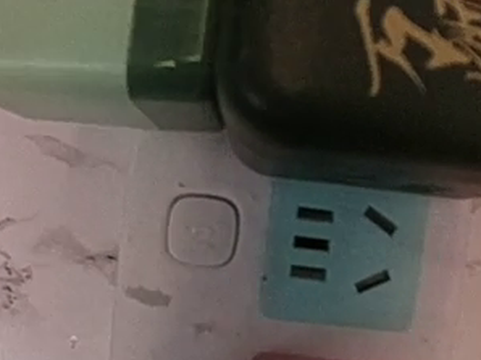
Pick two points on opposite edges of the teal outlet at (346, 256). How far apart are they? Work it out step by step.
Actual size ≈ 3.3 cm
Edges: (266, 248), (420, 264)
Apparent size = √((420 - 266)² + (264 - 248)²) = 155 px
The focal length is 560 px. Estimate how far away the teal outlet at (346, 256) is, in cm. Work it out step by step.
Distance from the camera = focal length · actual size / apparent size = 560 · 3.3 / 155 = 11.9 cm
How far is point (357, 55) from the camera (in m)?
0.058
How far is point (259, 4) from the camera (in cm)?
5.9
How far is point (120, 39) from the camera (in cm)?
7.5
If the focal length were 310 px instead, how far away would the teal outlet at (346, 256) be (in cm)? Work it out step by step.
Distance from the camera = focal length · actual size / apparent size = 310 · 3.3 / 155 = 6.6 cm
